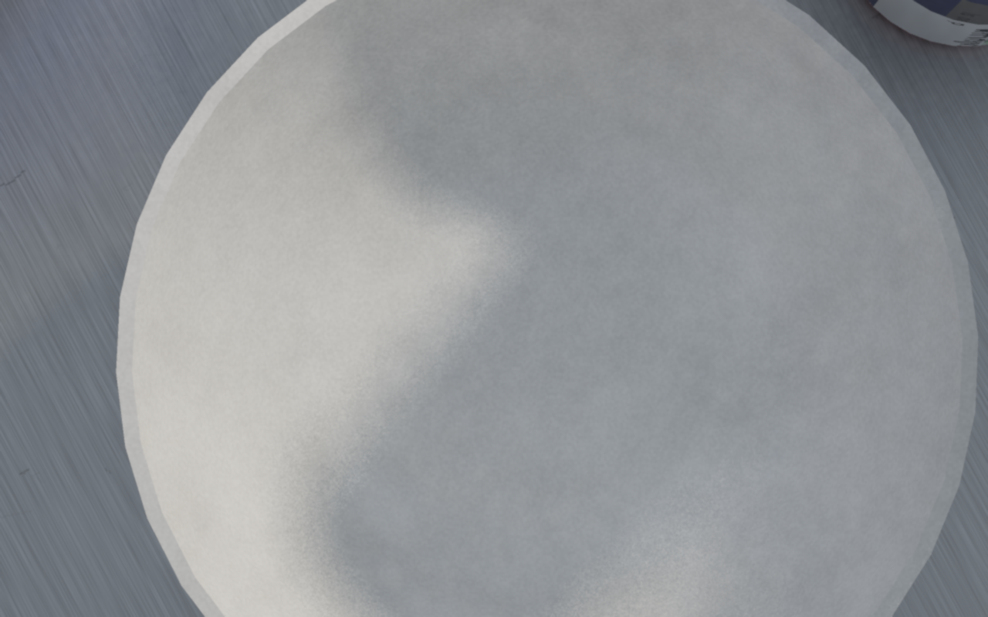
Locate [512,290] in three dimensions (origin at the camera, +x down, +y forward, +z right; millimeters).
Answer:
(-4, 641, 4)

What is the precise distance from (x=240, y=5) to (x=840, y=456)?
15.5 cm

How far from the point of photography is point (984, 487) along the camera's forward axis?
64.3 centimetres

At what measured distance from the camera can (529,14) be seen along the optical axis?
2.030 ft

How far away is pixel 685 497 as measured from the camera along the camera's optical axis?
638 millimetres

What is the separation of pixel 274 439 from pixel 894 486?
4.87 inches

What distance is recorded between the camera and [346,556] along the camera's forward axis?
2.058ft

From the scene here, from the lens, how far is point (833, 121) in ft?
2.002

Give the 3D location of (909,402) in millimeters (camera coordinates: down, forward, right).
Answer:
(18, 610, 81)

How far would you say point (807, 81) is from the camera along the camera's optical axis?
0.608 m

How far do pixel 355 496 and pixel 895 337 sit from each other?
114mm

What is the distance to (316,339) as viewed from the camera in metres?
0.637

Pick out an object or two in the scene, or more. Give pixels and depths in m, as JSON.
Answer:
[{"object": "bowl", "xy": [547, 320], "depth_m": 0.640}]

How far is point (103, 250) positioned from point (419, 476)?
8.0cm

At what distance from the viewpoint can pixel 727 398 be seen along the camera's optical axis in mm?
639
